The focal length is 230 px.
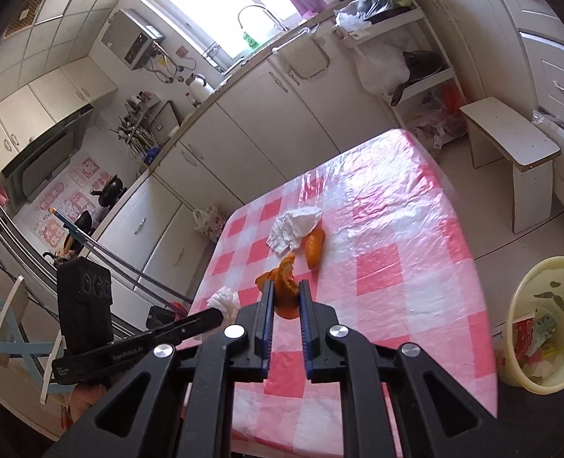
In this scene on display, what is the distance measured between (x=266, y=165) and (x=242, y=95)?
44.4cm

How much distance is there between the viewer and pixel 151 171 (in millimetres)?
1456

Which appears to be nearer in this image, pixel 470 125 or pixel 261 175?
pixel 470 125

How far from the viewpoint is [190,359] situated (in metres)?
0.07

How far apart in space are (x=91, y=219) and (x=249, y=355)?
168.0 centimetres

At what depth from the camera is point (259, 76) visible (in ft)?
3.15

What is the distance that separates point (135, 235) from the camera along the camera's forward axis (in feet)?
4.01

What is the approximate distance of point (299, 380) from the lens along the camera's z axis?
0.21 meters

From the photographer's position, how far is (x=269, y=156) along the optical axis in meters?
1.29

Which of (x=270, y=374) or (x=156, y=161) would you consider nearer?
(x=270, y=374)

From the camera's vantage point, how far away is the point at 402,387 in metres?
0.05

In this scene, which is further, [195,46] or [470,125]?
[195,46]

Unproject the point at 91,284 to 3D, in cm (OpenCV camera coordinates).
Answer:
(-18.2, 5.3, 16.0)

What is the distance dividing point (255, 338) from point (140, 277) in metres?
1.39

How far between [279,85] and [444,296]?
113.4cm

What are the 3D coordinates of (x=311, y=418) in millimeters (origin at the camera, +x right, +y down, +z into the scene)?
(27, 183, 167)

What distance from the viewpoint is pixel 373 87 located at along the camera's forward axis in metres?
0.75
